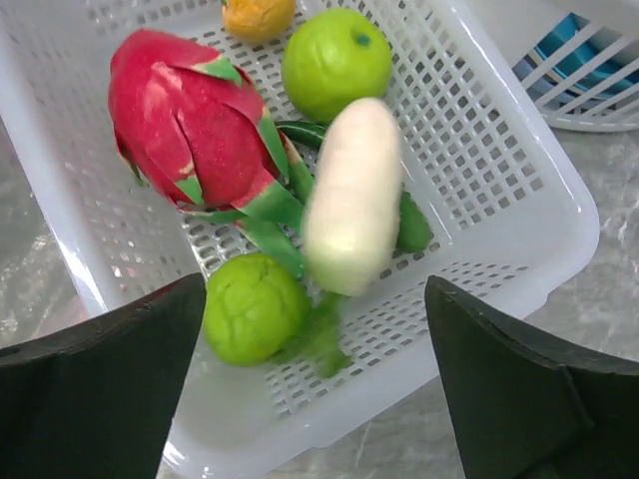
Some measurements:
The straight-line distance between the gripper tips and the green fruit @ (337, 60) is 18.1 centimeters.
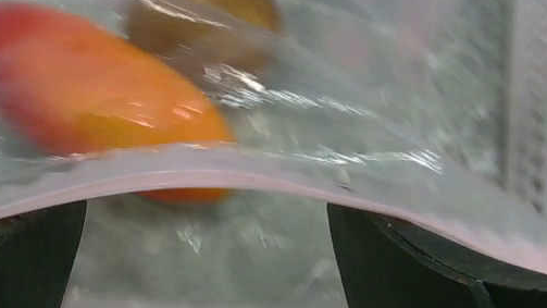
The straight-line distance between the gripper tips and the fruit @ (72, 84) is 6.7 centimeters.
